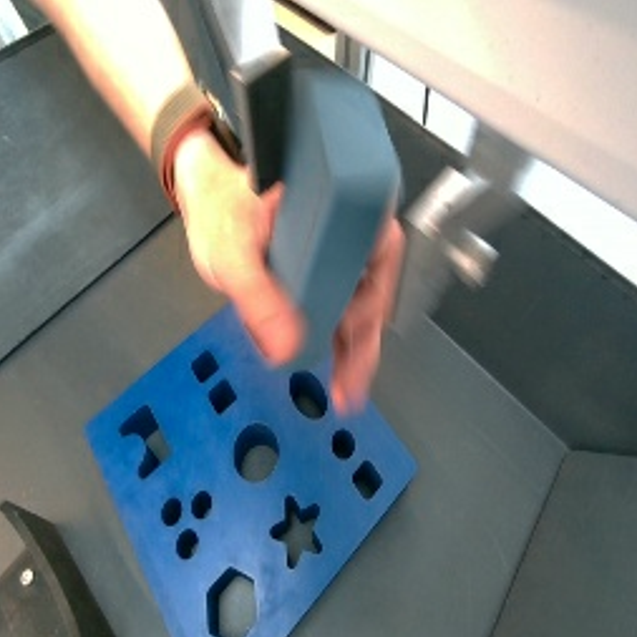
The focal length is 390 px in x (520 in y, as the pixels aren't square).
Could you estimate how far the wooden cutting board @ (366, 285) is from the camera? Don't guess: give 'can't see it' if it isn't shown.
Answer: can't see it
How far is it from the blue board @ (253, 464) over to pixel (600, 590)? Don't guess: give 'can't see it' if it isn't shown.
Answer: 318 mm
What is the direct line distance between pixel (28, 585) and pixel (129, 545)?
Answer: 88 mm
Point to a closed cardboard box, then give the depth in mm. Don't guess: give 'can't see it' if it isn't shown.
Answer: can't see it
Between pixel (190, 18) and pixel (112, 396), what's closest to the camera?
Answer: Pixel (112, 396)
